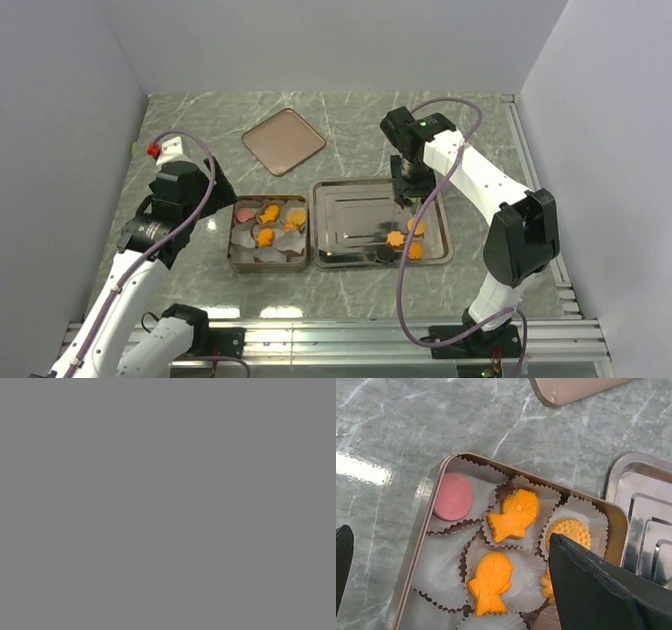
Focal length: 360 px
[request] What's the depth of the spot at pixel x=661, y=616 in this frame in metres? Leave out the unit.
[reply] 0.070
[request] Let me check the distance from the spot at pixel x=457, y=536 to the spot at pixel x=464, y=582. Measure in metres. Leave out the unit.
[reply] 0.041
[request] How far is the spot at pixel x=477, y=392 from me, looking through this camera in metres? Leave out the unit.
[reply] 0.352
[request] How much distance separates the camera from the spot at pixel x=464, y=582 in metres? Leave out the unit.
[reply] 0.315
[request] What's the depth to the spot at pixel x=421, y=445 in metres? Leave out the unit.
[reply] 0.329
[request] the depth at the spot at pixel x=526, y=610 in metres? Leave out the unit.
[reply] 0.334
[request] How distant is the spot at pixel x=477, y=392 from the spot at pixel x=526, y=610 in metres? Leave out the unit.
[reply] 0.215
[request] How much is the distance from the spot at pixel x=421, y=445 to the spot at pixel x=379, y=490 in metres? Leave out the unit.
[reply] 0.058
